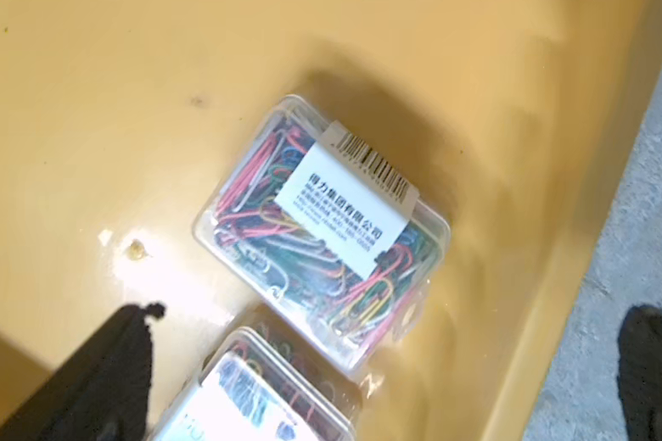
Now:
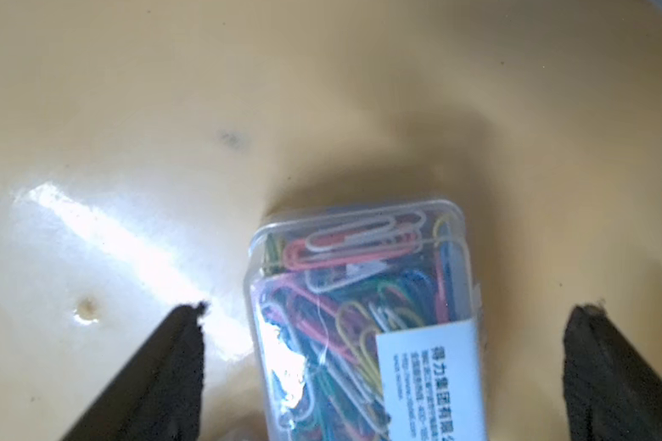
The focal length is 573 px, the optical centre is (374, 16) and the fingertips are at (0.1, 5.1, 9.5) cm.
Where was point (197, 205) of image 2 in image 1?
[185, 155]
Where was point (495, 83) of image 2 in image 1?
[360, 6]
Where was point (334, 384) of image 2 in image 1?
[287, 251]
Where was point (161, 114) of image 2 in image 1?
[152, 98]
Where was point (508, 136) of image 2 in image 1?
[381, 45]
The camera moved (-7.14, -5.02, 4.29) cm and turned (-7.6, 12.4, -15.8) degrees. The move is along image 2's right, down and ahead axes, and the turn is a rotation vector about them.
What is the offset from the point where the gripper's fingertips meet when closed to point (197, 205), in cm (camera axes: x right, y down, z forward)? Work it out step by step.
In image 1: (185, 155)
Lens distortion: small
Corrected for the turn = (185, 155) rotated by (7.6, -12.4, 15.8) degrees = (17, 9)
Shift in y = 9 - 205 = -196 px
Pixels from centre = 9 - 16 = -7 px
Depth = (focal length · move down - pixels from centre · move ahead) / shift = (573 · (-5.02) - (-7) · 4.29) / (-196) = (-2876.46 - (-30.03)) / (-196) = -2846.43 / (-196) = 14.5 cm
Right of the camera ≈ -4.5 cm
Down from the camera ≈ 4.5 cm
From the fingertips = (right, down, depth) - fingertips = (-4.5, 4.5, 14.5) - (0.1, 5.1, 9.5) = (-4.6, -0.6, 5.0) cm
Would closing now pinch that exact spot? no
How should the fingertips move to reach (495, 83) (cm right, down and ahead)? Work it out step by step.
In image 1: (360, 6)
Lens distortion: small
Corrected for the turn = (360, 6) rotated by (7.6, -12.4, 15.8) degrees = (248, -92)
Shift in x = 248 - 495 = -247 px
Pixels from centre = 248 - 374 = -126 px
Depth = (focal length · move right - pixels from centre · move ahead) / shift = (573 · (-7.14) - (-126) · 4.29) / (-247) = (-4091.22 - (-540.54)) / (-247) = -3550.68 / (-247) = 14.4 cm
Right of the camera = (x - centre x) · depth / focal length = (495 - 374) · 14.4 / 573 = 3.0 cm
Down from the camera = (y - centre y) · depth / focal length = (83 - 16) · 14.4 / 573 = 1.7 cm
From the fingertips = (right, down, depth) - fingertips = (3.0, 1.7, 14.4) - (0.1, 5.1, 9.5) = (2.9, -3.4, 4.9) cm
Would closing now pinch that exact spot? no
